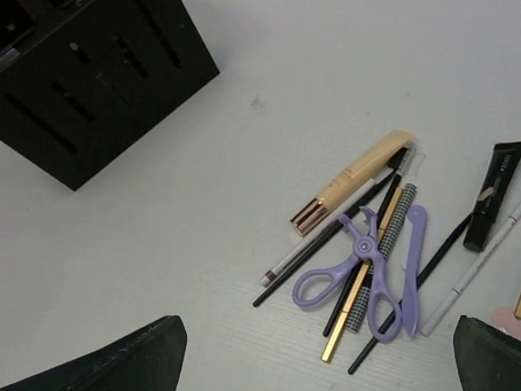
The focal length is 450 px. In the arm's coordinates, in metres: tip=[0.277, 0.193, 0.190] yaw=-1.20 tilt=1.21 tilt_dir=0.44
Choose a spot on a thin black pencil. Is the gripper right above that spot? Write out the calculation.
Thin black pencil: pixel (461, 227)
Spot straight below the gripper: (368, 381)
Error right in the picture ≈ 0.077 m
Error up in the picture ≈ 0.114 m
Picture right, in the arm's axes = (cos(yaw), sin(yaw)) = (cos(-1.20), sin(-1.20)) = (0.362, -0.932)
Picture up, in the arm's axes = (-sin(yaw), cos(yaw)) = (0.932, 0.362)
Move = error right · picture right + error up · picture up = 0.077 · (0.362, -0.932) + 0.114 · (0.932, 0.362) = (0.134, -0.030) m
New position = tip + move = (0.277, 0.193) + (0.134, -0.030) = (0.411, 0.163) m
Distance to move = √(0.134² + (-0.030)²) = 0.137 m
Lined up (within 0.02 m)? 0.137 ≥ 0.02, so no
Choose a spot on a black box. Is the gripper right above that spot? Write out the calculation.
Black box: pixel (65, 75)
Spot straight below the gripper: (368, 381)
Error right in the picture ≈ -0.221 m
Error up in the picture ≈ 0.231 m
Picture right, in the arm's axes = (cos(yaw), sin(yaw)) = (cos(-1.20), sin(-1.20)) = (0.362, -0.932)
Picture up, in the arm's axes = (-sin(yaw), cos(yaw)) = (0.932, 0.362)
Move = error right · picture right + error up · picture up = -0.221 · (0.362, -0.932) + 0.231 · (0.932, 0.362) = (0.135, 0.290) m
New position = tip + move = (0.277, 0.193) + (0.135, 0.290) = (0.412, 0.483) m
Distance to move = √(0.135² + 0.290²) = 0.320 m
Lined up (within 0.02 m)? 0.320 ≥ 0.02, so no
